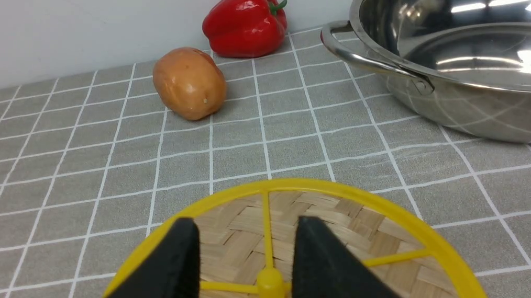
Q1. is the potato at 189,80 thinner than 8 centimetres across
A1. yes

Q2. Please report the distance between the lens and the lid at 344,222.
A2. 28.6 centimetres

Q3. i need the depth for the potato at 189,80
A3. 39.4 centimetres

